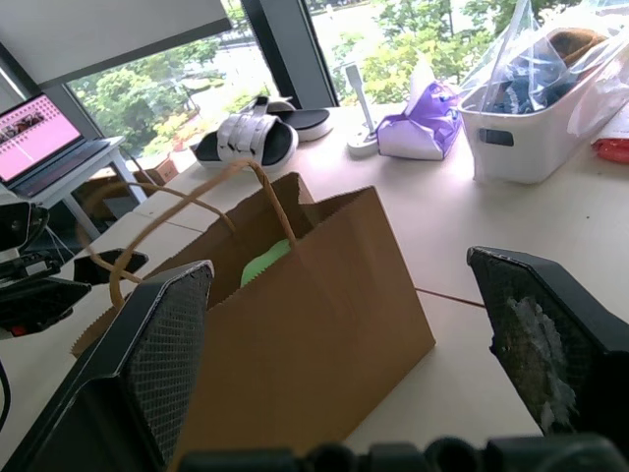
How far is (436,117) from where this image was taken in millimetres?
503

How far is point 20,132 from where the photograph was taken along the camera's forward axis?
52.05 inches

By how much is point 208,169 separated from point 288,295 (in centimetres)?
61.3

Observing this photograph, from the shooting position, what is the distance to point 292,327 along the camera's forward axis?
22.8cm

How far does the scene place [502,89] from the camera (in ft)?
1.277

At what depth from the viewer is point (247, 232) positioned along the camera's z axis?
13.80 inches

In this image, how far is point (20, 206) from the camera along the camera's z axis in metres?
0.312

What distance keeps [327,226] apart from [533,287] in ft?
0.500

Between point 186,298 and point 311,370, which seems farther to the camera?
point 311,370

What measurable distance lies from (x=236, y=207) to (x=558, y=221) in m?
0.295

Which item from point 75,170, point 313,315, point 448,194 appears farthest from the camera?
point 75,170

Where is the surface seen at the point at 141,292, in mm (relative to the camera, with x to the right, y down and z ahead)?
(-34, 11, 78)

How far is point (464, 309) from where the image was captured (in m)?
0.328

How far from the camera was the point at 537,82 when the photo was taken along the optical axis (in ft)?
1.220

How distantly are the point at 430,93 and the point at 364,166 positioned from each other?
0.429 ft

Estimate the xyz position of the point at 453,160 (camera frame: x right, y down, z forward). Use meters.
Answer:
(0.182, -0.098, 0.494)

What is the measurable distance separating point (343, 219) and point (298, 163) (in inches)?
17.29

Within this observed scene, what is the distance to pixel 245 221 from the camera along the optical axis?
0.348m

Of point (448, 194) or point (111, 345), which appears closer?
point (111, 345)

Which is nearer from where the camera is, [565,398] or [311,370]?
[565,398]

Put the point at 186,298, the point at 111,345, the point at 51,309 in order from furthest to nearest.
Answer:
the point at 51,309 → the point at 186,298 → the point at 111,345

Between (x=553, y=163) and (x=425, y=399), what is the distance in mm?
274

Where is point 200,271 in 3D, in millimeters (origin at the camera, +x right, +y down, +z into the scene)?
(-28, 9, 99)
